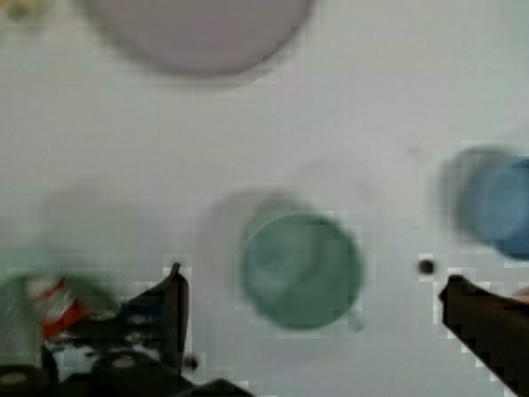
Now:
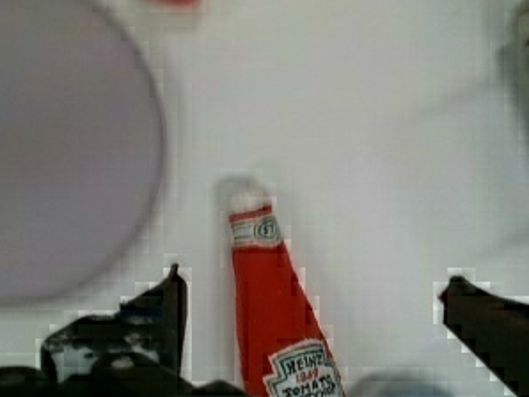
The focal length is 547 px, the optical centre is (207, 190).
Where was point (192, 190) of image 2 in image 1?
hidden
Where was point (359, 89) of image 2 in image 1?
hidden
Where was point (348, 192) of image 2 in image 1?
hidden
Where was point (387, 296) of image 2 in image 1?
out of view
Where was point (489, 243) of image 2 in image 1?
out of view
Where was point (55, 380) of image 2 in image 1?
on the gripper
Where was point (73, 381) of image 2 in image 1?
on the gripper
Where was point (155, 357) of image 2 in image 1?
on the gripper
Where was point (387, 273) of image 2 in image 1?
out of view
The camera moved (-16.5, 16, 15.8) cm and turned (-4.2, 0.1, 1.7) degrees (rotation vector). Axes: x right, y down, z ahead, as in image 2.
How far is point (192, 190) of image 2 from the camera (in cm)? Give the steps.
Same point in image 1: hidden, so can't triangulate
Depth ~ 40.7 cm
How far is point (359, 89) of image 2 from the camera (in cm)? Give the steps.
Same point in image 1: hidden, so can't triangulate
Depth ~ 40.6 cm
